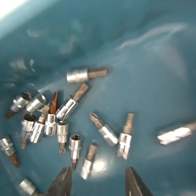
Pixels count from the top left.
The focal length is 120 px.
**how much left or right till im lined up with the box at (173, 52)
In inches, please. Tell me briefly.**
2.2 in right, roughly.

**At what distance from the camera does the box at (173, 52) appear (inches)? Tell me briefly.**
3.7 in, roughly.

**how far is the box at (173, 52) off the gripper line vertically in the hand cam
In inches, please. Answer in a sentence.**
Jog 3.1 in up.

